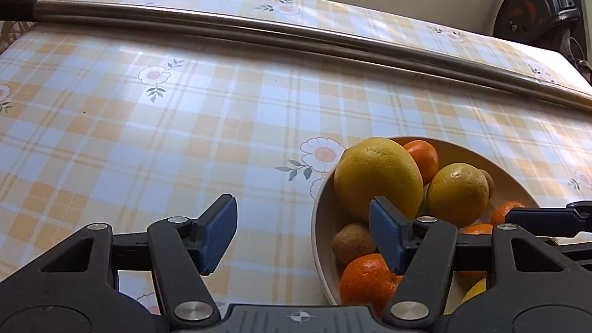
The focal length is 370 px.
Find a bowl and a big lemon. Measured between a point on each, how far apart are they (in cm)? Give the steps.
Bowl: at (328, 219), depth ≈ 22.2 cm
Big lemon: at (377, 166), depth ≈ 21.6 cm
Gap in the image plane ≈ 4.5 cm
Depth gap = 22.2 − 21.6 = 0.6 cm
Straight-line distance = √(gap in the image plane² + depth gap²) = √(4.5² + 0.6²) = 4.5 cm
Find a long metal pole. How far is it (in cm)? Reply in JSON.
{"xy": [14, 9], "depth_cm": 35.8}
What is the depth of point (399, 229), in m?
0.103
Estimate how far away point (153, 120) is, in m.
0.290
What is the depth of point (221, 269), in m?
0.206
